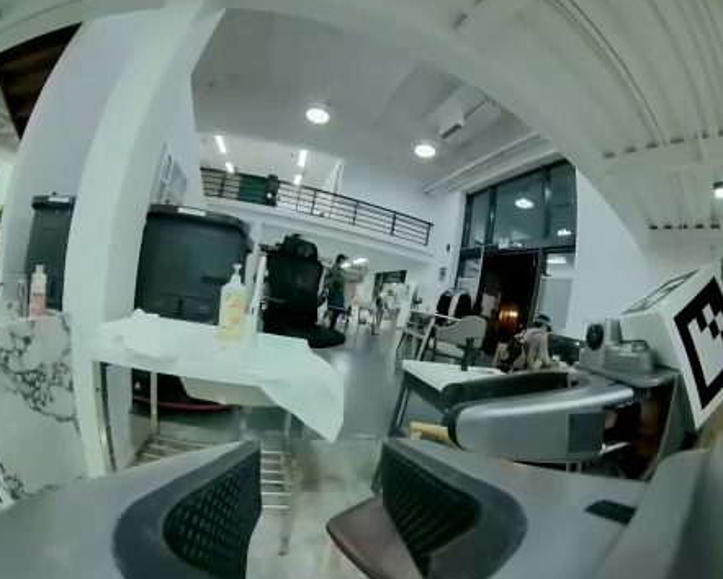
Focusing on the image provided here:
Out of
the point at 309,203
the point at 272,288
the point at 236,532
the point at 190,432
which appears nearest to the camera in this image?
the point at 236,532

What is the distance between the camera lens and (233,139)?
214.54 inches

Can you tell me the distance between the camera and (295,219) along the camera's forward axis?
20.987 feet

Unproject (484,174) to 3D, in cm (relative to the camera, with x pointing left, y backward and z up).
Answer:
(-307.0, -578.4, 287.2)

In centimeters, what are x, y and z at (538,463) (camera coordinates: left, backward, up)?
(-9.5, -9.7, -8.5)

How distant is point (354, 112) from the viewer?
529.7 centimetres

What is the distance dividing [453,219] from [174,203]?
6655 mm

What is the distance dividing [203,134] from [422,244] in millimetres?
6815

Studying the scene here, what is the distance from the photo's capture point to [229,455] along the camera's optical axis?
0.209ft

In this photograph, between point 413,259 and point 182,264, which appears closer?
point 182,264

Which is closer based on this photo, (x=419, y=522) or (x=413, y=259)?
(x=419, y=522)

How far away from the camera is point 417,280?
7672mm

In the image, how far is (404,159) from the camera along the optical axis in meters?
6.695

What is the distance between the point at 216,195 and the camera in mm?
5640

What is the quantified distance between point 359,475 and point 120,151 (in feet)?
5.948

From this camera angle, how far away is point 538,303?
4594mm

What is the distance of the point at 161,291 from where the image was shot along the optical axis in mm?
949

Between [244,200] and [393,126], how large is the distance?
4.162 meters

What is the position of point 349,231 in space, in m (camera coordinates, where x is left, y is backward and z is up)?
(0.321, -6.901, 1.622)

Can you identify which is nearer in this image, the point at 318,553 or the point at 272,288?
the point at 318,553

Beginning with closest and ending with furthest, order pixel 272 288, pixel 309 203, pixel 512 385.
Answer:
pixel 512 385, pixel 272 288, pixel 309 203

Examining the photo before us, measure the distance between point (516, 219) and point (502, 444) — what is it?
651.0cm

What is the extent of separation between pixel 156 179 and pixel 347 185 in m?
5.601
